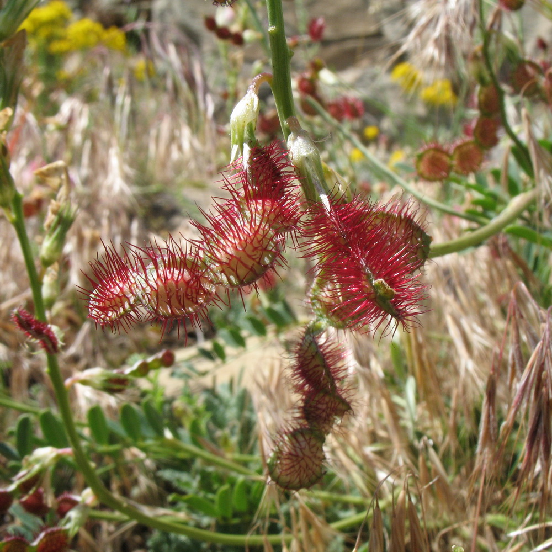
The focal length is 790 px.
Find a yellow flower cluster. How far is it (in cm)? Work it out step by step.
Location: (418, 85)
Endpoints: (392, 70), (456, 101)
Size in the image = √((456 − 392)² + (101 − 70)²) = 71 px
True size ≈ 2.6 cm
Distance from the camera = focal length × true size ÷ size in the image = 790 × 2.6 ÷ 71 = 28.9 cm
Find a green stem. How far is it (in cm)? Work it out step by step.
Location: (121, 502)
Endpoints: (48, 372), (277, 543)
Size in the image = √((277 − 48)² + (543 − 372)²) = 286 px
True size ≈ 4.5 cm
Distance from the camera = focal length × true size ÷ size in the image = 790 × 4.5 ÷ 286 = 12.4 cm
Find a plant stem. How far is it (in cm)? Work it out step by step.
Location: (388, 171)
Endpoints: (308, 101), (484, 222)
Size in the image = √((484 − 308)² + (222 − 101)²) = 214 px
True size ≈ 4.3 cm
Distance from the camera = focal length × true size ÷ size in the image = 790 × 4.3 ÷ 214 = 15.9 cm
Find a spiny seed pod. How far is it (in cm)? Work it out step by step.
Location: (369, 262)
Endpoints: (338, 199), (405, 326)
Size in the image = √((405 − 338)² + (326 − 199)²) = 144 px
True size ≈ 1.7 cm
Distance from the camera = focal length × true size ÷ size in the image = 790 × 1.7 ÷ 144 = 9.3 cm
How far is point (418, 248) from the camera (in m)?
0.103
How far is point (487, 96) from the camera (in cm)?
14.8
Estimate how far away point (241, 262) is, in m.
0.093
